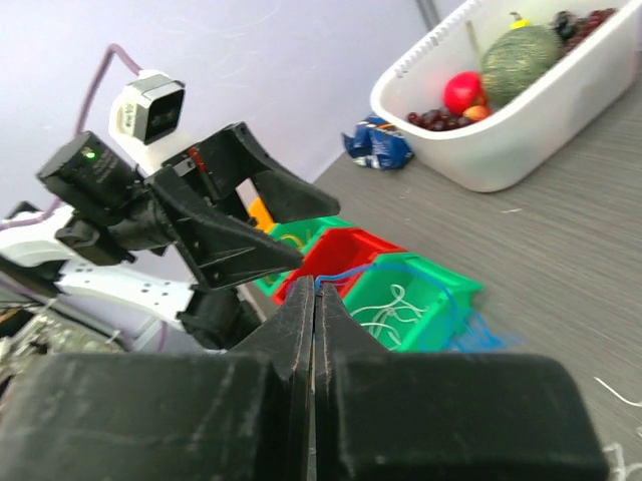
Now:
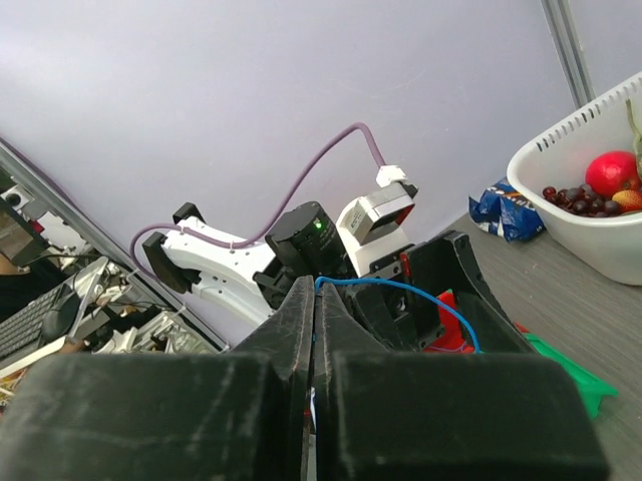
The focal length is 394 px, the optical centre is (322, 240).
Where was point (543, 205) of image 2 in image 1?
[407, 128]
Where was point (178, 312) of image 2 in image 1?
[46, 306]
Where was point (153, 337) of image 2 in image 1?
[32, 342]
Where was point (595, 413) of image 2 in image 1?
[466, 310]
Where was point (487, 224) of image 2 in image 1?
[362, 159]
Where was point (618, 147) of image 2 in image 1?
[465, 68]
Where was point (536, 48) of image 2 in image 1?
out of view
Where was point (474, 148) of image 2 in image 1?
[342, 85]
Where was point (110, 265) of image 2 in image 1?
out of view
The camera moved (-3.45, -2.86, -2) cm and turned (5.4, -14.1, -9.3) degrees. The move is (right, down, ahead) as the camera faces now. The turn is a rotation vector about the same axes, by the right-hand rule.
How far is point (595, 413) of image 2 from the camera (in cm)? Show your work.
Match in image 1: (466, 310)
Lens distortion: small
With the camera's turn undone = (466, 310) rotated by (-5.4, 14.1, 9.3) degrees = (575, 396)
Shift in x = 575 − 595 = -20 px
Pixels from centre = 575 − 322 = 253 px
Depth = (focal length × move right − pixels from centre × move ahead) ÷ shift = (394 × (-3.45) − 253 × (-2)) ÷ (-20) = (-1359.3 − (-506)) ÷ (-20) = -853.3 ÷ (-20) = 42.7 cm
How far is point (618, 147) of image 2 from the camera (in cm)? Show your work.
Match in image 1: (465, 68)
Lens distortion: small
With the camera's turn undone = (465, 68) rotated by (-5.4, 14.1, 9.3) degrees = (607, 126)
Shift in y = 126 − 147 = -21 px
Pixels from centre = 126 − 240 = -114 px
Depth = (focal length × move down − pixels from centre × move ahead) ÷ shift = (394 × (-2.86) − (-114) × (-2)) ÷ (-21) = (-1126.84 − 228) ÷ (-21) = -1354.84 ÷ (-21) = 64.5 cm
